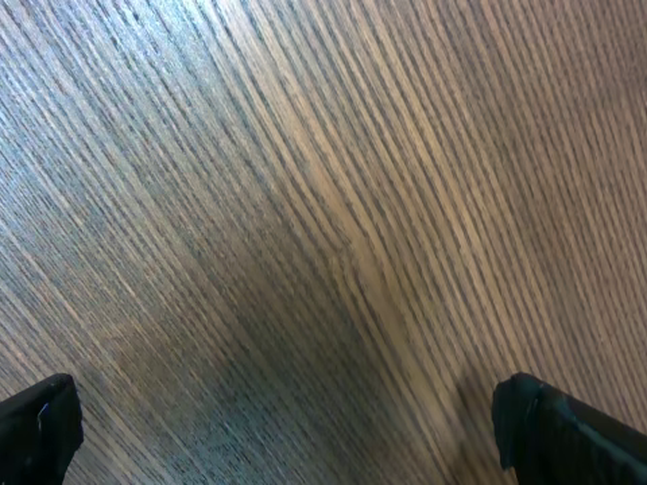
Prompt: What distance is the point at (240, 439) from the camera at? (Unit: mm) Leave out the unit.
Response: 115

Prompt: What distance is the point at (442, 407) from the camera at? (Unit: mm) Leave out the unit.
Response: 124

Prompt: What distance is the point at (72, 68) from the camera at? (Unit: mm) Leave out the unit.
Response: 91

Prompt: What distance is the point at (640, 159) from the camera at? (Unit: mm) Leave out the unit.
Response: 117

